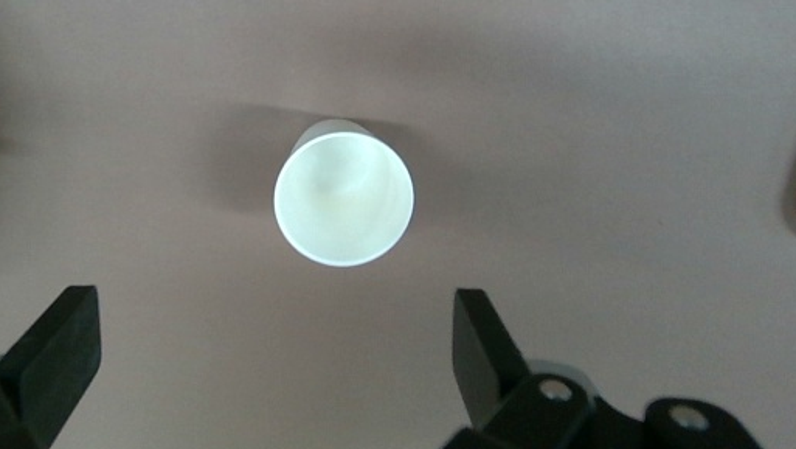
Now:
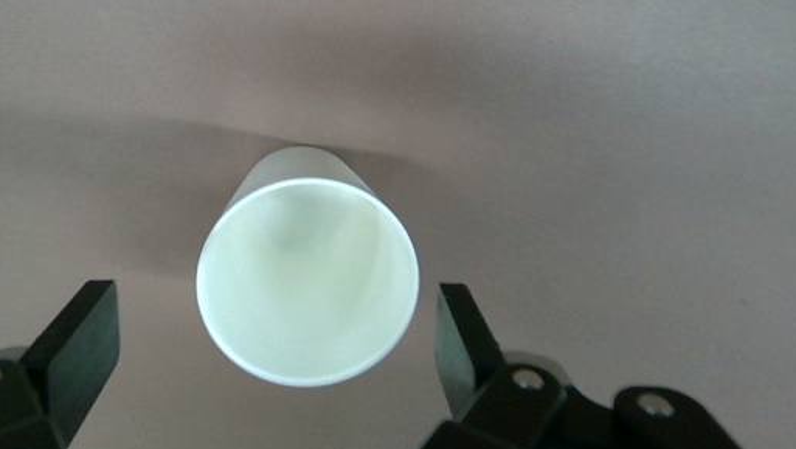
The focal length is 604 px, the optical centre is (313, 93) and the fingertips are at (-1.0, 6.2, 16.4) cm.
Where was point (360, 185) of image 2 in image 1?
[379, 139]
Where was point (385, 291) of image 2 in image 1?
[394, 210]
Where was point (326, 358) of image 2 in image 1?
[356, 250]
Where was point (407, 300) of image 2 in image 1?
[407, 211]
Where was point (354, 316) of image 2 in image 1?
[374, 226]
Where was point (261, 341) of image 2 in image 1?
[314, 243]
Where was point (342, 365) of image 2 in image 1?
[367, 253]
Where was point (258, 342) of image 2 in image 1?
[312, 243]
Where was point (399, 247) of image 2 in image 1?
[402, 182]
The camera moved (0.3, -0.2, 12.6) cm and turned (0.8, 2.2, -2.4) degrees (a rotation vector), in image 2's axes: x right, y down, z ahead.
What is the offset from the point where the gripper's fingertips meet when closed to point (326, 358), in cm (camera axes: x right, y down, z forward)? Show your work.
Match in image 1: (356, 250)
Lens distortion: small
With the camera's turn undone = (356, 250) rotated by (-0.8, -2.2, 2.4) degrees = (326, 260)
Disparity in y = 260 − 358 = -98 px
Pixels from centre = 260 − 93 = 167 px
Depth = (focal length × move down − pixels from centre × move ahead) ÷ disparity = (604 × (-0.2) − 167 × 12.6) ÷ (-98) = (-120.8 − 2104.2) ÷ (-98) = -2225 ÷ (-98) = 22.7 cm
Right of the camera = (x − centre x) × depth ÷ focal length = (326 − 313) × 22.7 ÷ 604 = 0.5 cm
Down from the camera = (y − centre y) × depth ÷ focal length = (358 − 93) × 22.7 ÷ 604 = 10.0 cm
From the fingertips = (right, down, depth) − fingertips = (0.5, 10.0, 22.7) − (-1.0, 6.2, 16.4) = (1.5, 3.8, 6.3) cm
Between the fingers? no
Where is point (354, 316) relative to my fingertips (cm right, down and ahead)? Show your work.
Match in image 1: (374, 226)
Lens distortion: small
With the camera's turn undone = (374, 226) rotated by (-0.8, -2.2, 2.4) degrees = (345, 236)
Disparity in y = 236 − 316 = -80 px
Pixels from centre = 236 − 93 = 143 px
Depth = (focal length × move down − pixels from centre × move ahead) ÷ disparity = (604 × (-0.2) − 143 × 12.6) ÷ (-80) = (-120.8 − 1801.8) ÷ (-80) = -1922.6 ÷ (-80) = 24.0 cm
Right of the camera = (x − centre x) × depth ÷ focal length = (354 − 313) × 24.0 ÷ 604 = 1.6 cm
Down from the camera = (y − centre y) × depth ÷ focal length = (316 − 93) × 24.0 ÷ 604 = 8.9 cm
From the fingertips = (right, down, depth) − fingertips = (1.6, 8.9, 24.0) − (-1.0, 6.2, 16.4) = (2.6, 2.7, 7.6) cm
Between the fingers? no
